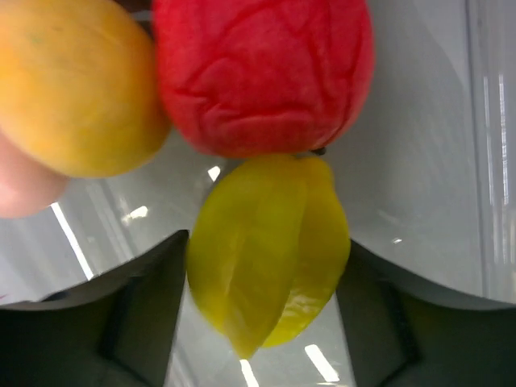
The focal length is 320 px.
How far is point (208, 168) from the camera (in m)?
0.152
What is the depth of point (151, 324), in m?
0.099
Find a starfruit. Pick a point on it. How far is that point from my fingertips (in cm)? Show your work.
Where the fingertips would meet: pixel (257, 238), depth ≈ 14.9 cm
Starfruit: pixel (268, 250), depth ≈ 9.8 cm
Forward = object depth − fingertip depth = 9.8 − 14.9 = -5.1 cm
Right of the fingertips ≈ 0.4 cm
Down from the fingertips ≈ -0.3 cm
Distance = √(forward² + right² + down²) = √((-5.1)² + 0.4² + (-0.3)²) = 5.1 cm
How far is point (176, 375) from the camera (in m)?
0.211
